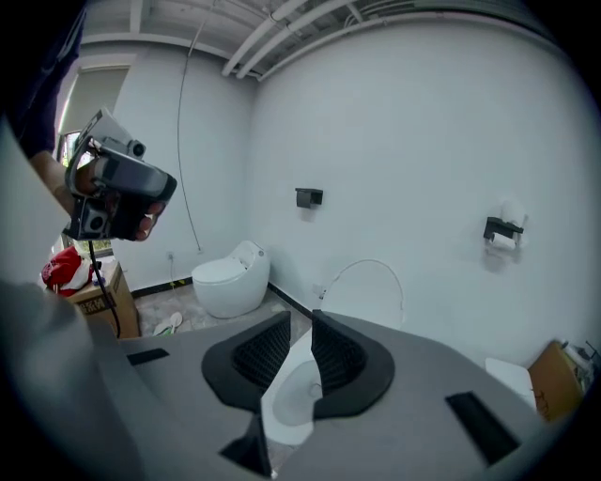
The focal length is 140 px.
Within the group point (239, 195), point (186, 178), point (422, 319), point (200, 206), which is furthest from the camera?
point (239, 195)

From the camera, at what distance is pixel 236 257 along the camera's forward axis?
1.231 meters

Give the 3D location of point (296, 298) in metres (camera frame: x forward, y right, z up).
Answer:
(1.290, -0.045, -0.544)

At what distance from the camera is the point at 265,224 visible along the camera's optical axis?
1439mm

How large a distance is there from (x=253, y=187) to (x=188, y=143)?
845mm

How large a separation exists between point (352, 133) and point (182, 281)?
2096 mm

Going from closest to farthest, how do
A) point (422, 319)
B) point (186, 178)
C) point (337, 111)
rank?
point (422, 319) → point (337, 111) → point (186, 178)

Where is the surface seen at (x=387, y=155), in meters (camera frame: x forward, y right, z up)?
(0.623, 0.463, 0.459)

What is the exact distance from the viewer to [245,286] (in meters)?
1.039

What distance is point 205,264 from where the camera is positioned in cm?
106.2

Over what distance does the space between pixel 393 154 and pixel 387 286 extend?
66.0cm

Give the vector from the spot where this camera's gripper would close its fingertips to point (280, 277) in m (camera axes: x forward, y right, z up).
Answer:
(1.301, -0.203, -0.320)

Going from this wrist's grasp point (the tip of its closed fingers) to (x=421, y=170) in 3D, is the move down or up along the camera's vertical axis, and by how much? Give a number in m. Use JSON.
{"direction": "up", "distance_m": 0.400}

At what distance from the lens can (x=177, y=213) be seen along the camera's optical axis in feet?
3.847

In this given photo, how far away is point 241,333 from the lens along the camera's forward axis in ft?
0.208

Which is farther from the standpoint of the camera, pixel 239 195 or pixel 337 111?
pixel 239 195

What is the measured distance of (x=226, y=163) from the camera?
137.5 centimetres

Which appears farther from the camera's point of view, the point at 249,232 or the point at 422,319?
the point at 249,232

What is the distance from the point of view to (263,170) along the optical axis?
133.8 centimetres

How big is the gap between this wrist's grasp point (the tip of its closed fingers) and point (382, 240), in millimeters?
771

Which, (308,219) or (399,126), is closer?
(399,126)

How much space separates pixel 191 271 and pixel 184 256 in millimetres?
199

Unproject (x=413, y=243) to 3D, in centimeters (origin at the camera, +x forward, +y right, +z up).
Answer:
(61.3, 57.5, -1.4)

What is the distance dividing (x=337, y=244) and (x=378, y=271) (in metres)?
0.438

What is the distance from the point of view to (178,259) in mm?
1269

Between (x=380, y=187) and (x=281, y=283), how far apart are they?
1205 millimetres

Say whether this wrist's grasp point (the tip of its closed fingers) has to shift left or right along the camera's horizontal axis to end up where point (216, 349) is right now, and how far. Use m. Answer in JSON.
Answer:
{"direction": "left", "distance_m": 0.028}
